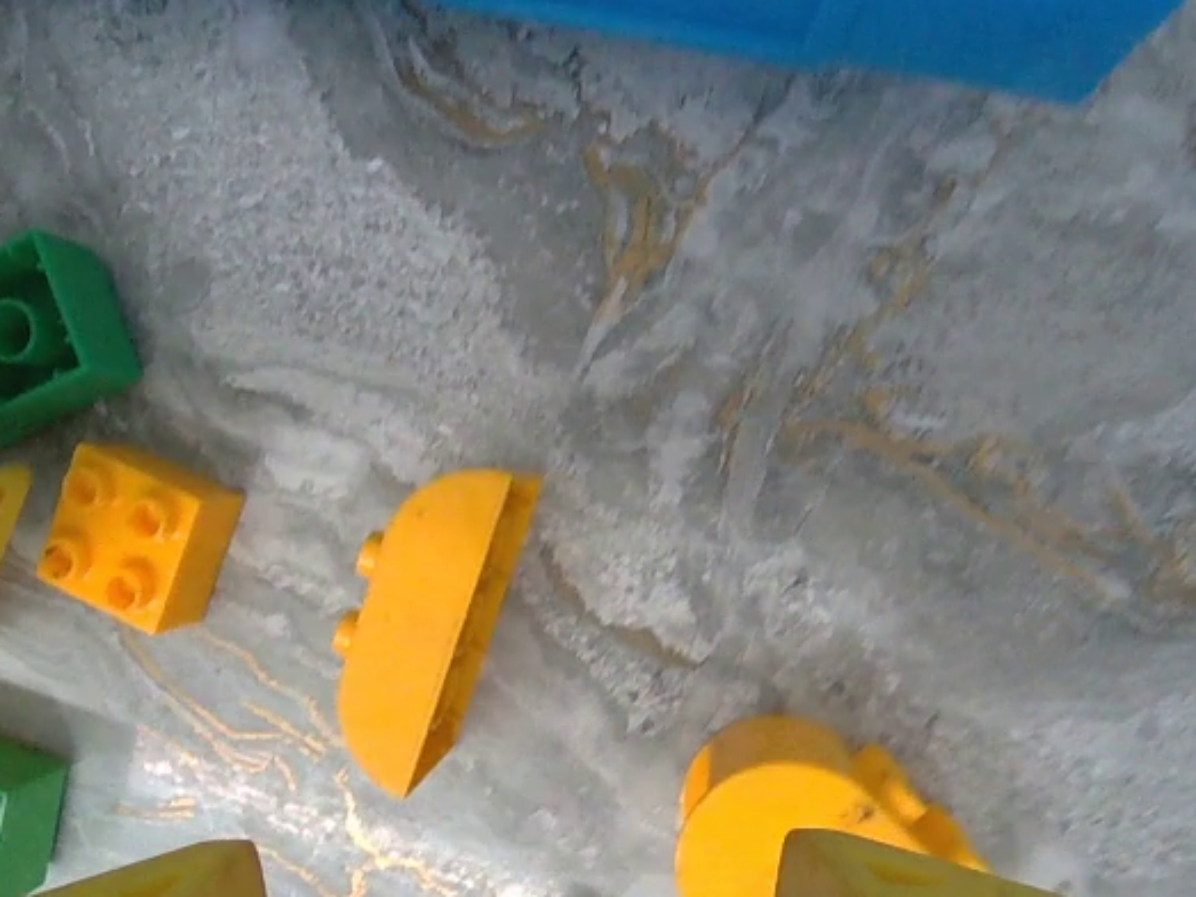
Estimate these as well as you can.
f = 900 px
<question>Need the orange brick's length. (Unit: centimeters) Return JSON.</question>
<answer>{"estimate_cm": 6.0}</answer>
<question>What's the camera's distance to the orange brick, in centimeters? Return JSON.</question>
<answer>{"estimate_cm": 16.1}</answer>
